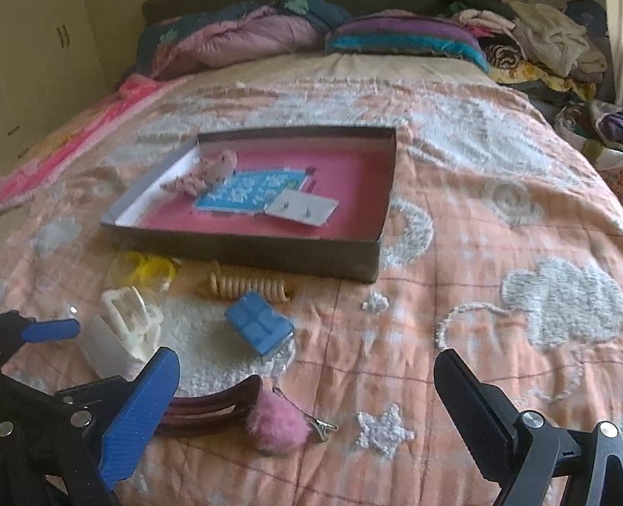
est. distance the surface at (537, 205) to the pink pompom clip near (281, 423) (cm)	33.4
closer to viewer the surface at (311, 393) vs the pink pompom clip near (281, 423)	pink pompom clip near (281, 423)
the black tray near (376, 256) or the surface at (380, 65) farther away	surface at (380, 65)
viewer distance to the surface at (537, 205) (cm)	28.5
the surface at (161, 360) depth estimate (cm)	9.5
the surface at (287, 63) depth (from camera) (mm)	1028
